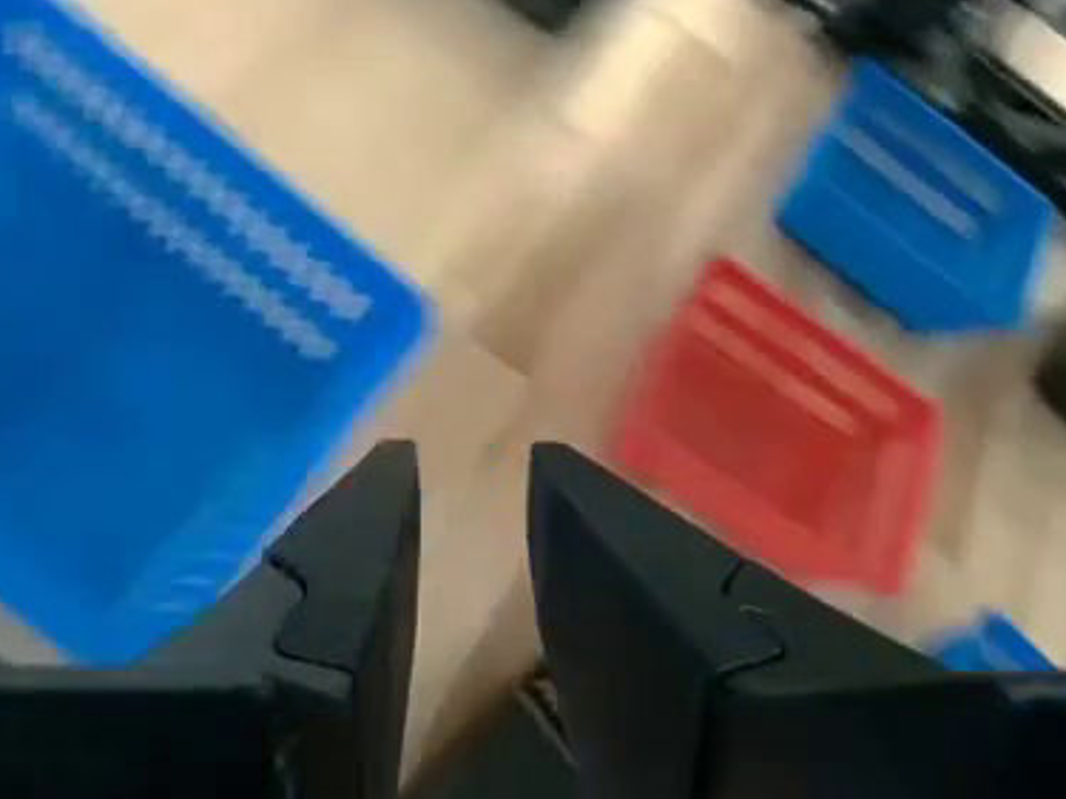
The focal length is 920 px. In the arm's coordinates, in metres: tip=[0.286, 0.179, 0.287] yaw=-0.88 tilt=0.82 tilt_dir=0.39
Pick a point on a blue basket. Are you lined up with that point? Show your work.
Blue basket: at (52, 319)
Going straight down, the gripper lands at: (209, 670)
Error right in the image: about -0.067 m
Error up in the image: about 0.080 m
Image right, in the arm's axes = (cos(yaw), sin(yaw)) = (cos(-0.88), sin(-0.88)) = (0.637, -0.771)
Image up, in the arm's axes = (-sin(yaw), cos(yaw)) = (0.771, 0.637)
Move = error right * image right + error up * image up = -0.067 * (0.637, -0.771) + 0.080 * (0.771, 0.637) = (0.019, 0.103) m
New position = tip + move = (0.286, 0.179) + (0.019, 0.103) = (0.305, 0.282) m
Length of the move = sqrt(0.019^2 + 0.103^2) = 0.105 m
Lined up (within 0.02 m)? 0.105 >= 0.02, so no
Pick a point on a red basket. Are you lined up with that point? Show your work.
Red basket: at (780, 436)
Going straight down, the gripper lands at: (209, 670)
Error right in the image: about 0.301 m
Error up in the image: about 0.127 m
Image right, in the arm's axes = (cos(yaw), sin(yaw)) = (cos(-0.88), sin(-0.88)) = (0.637, -0.771)
Image up, in the arm's axes = (-sin(yaw), cos(yaw)) = (0.771, 0.637)
Move = error right * image right + error up * image up = 0.301 * (0.637, -0.771) + 0.127 * (0.771, 0.637) = (0.290, -0.151) m
New position = tip + move = (0.286, 0.179) + (0.290, -0.151) = (0.576, 0.028) m
Length of the move = sqrt(0.290^2 + (-0.151)^2) = 0.327 m
Lined up (within 0.02 m)? 0.327 >= 0.02, so no
